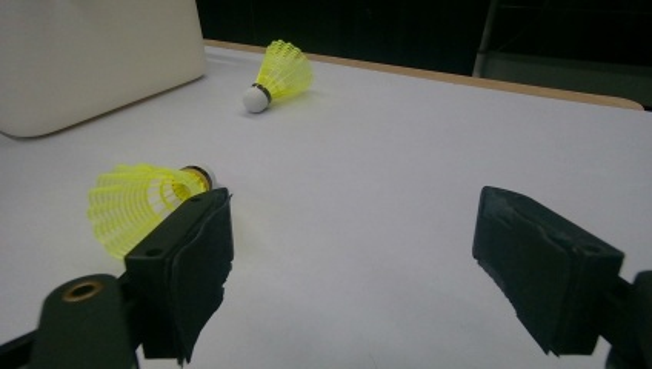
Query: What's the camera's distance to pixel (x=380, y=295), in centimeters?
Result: 17.1
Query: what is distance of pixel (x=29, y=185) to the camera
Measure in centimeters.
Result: 26.0
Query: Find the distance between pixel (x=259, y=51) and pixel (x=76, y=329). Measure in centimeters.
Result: 59.1
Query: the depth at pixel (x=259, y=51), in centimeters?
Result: 58.0
